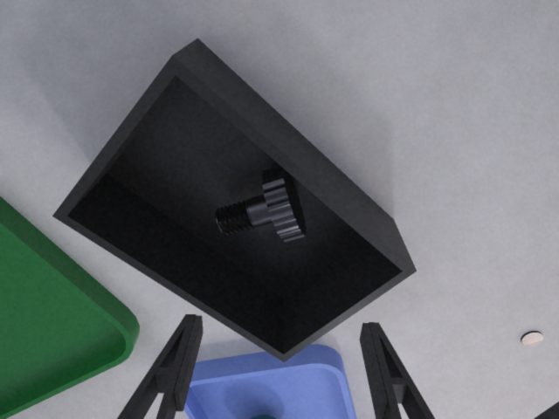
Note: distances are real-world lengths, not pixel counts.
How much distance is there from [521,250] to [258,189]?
20.8 centimetres

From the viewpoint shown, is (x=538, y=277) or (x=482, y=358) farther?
(x=482, y=358)

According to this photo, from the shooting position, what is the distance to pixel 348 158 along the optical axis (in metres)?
0.26

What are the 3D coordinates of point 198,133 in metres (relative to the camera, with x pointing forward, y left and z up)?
(0.251, 0.052, 0.049)

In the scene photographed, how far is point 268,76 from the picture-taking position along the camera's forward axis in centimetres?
23.5

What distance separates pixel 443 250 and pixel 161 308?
0.24 m

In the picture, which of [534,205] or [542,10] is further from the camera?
[534,205]

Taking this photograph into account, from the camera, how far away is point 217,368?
1.176ft

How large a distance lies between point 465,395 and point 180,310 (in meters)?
0.30

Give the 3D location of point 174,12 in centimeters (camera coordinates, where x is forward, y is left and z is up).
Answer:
(21.9, 5.9, 11.1)

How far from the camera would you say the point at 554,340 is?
0.35 meters

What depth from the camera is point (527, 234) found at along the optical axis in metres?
0.29

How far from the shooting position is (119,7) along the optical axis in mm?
218

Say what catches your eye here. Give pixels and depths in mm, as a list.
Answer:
- bolt (258,212): 243 mm
- bin (223,168): 264 mm
- coin (531,338): 345 mm

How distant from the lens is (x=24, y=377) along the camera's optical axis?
1.254 ft

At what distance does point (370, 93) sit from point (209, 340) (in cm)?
25.5

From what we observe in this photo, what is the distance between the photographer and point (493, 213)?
282 millimetres

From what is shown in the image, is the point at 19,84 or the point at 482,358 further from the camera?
the point at 482,358
